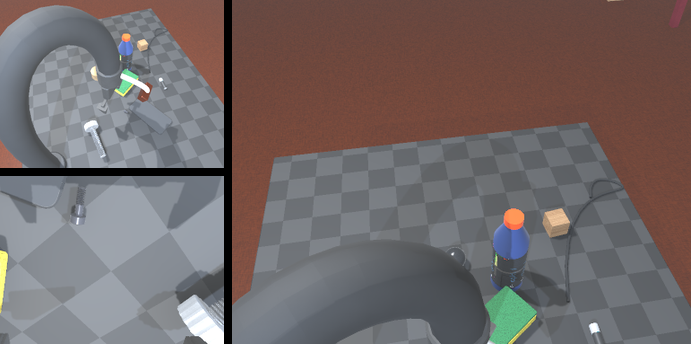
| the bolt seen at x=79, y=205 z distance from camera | 164 mm |
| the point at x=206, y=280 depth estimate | 214 mm |
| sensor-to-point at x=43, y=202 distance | 161 mm |
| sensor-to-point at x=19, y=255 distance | 186 mm |
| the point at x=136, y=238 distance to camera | 189 mm |
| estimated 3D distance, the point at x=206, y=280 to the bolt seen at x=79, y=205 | 130 mm |
